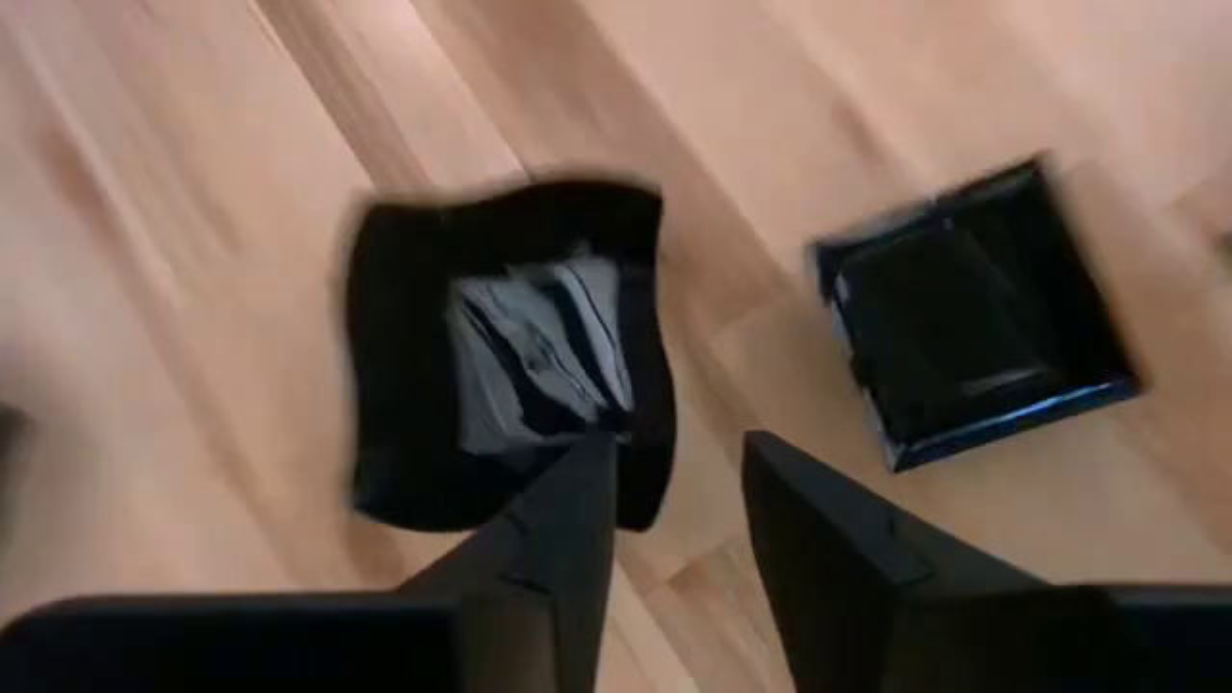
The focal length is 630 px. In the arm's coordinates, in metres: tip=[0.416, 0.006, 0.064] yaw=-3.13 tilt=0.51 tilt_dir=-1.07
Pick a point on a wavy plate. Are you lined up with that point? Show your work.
Wavy plate: at (405, 357)
Where the gripper would land: (730, 433)
Gap right in the image: about -0.082 m
Gap up in the image: about 0.021 m
Image right, in the arm's axes = (cos(yaw), sin(yaw)) = (cos(-3.13), sin(-3.13)) = (-1.000, -0.012)
Image up, in the arm's axes = (-sin(yaw), cos(yaw)) = (0.012, -1.000)
Move = gap right * image right + gap up * image up = -0.082 * (-1.000, -0.012) + 0.021 * (0.012, -1.000) = (0.082, -0.020) m
Goal = tip + move = (0.416, 0.006) + (0.082, -0.020) = (0.498, -0.014) m
Distance to move = sqrt(0.082^2 + (-0.020)^2) = 0.084 m
Lined up (within 0.02 m)? 0.084 >= 0.02, so no
